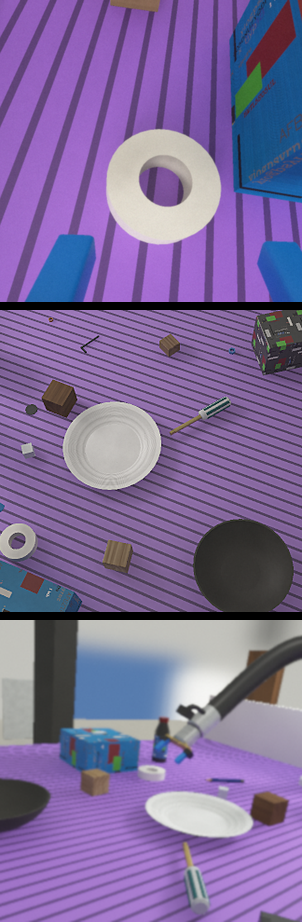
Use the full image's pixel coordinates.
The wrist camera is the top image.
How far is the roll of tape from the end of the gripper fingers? 6.7 cm
